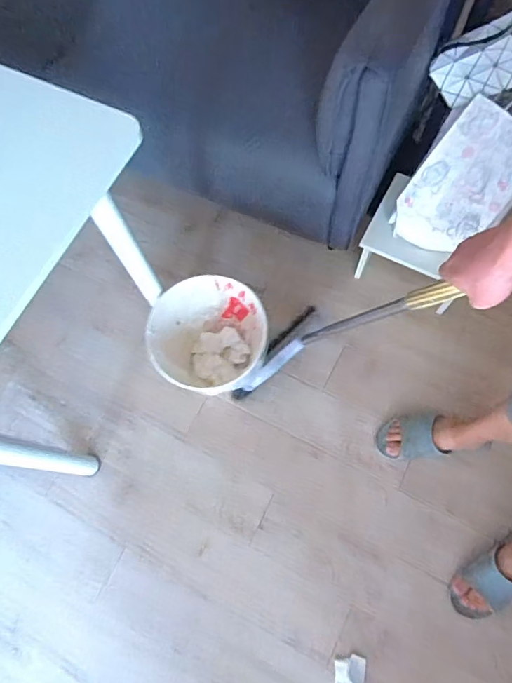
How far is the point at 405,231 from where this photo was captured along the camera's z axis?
3.773 ft

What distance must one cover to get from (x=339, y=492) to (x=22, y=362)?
0.928 m

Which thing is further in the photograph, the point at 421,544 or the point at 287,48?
the point at 287,48

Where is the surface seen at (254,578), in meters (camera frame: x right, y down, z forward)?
(-0.003, 0.579, 1.139)

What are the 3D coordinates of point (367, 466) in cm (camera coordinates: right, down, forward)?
(29.2, 32.6, 121.4)

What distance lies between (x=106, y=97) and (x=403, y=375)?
1128mm

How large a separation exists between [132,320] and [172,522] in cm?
58.7

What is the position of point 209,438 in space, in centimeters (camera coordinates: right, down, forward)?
(-12.4, 25.8, 123.8)

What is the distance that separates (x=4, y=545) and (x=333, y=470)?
2.832 feet

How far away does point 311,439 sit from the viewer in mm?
1241

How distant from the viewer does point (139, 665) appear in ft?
3.598

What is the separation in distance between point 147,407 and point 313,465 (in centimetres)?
47.9

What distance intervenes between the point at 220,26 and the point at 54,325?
951mm

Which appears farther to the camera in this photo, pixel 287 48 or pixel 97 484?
pixel 287 48

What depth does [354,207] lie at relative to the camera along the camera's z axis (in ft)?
3.949

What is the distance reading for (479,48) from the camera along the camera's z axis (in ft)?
3.050

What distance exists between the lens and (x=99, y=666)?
109.7 cm

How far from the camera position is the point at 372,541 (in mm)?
1162

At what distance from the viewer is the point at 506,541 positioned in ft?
3.763

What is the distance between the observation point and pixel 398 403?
1256 mm
